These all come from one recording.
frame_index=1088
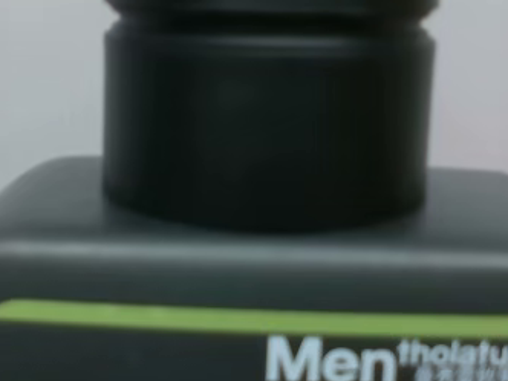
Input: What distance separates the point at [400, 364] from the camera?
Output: The point at [400, 364] sits 71 millimeters from the camera.
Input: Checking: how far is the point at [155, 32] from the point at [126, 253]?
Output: Measured in 3D, the distance from the point at [155, 32] to the point at [126, 253] is 18 millimeters.
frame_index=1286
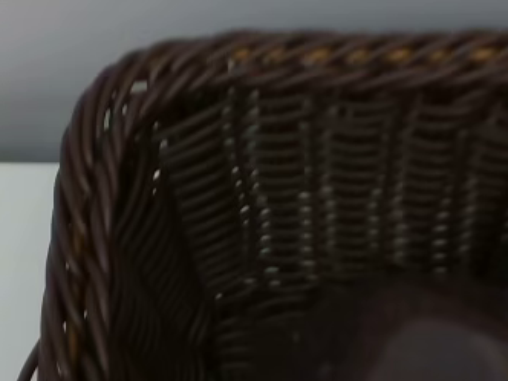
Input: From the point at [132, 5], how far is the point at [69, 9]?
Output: A straight line from the point at [132, 5] to the point at [69, 9] would be 24 millimeters long.
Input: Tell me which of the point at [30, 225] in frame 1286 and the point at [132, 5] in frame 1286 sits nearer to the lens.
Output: Looking at the point at [30, 225] in frame 1286 and the point at [132, 5] in frame 1286, the camera sits closer to the point at [30, 225] in frame 1286.
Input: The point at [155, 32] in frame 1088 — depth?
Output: Relative to the camera, the point at [155, 32] in frame 1088 sits at a depth of 74 millimeters.
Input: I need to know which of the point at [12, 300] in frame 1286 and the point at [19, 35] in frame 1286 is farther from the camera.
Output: Comparing the point at [12, 300] in frame 1286 with the point at [19, 35] in frame 1286, the object at greater depth is the point at [19, 35] in frame 1286.
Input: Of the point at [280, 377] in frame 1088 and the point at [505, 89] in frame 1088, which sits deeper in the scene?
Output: Of the two, the point at [280, 377] in frame 1088 and the point at [505, 89] in frame 1088, the farther is the point at [505, 89] in frame 1088.
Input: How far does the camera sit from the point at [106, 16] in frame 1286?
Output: From where the picture was taken, the point at [106, 16] in frame 1286 is about 359 millimeters away.
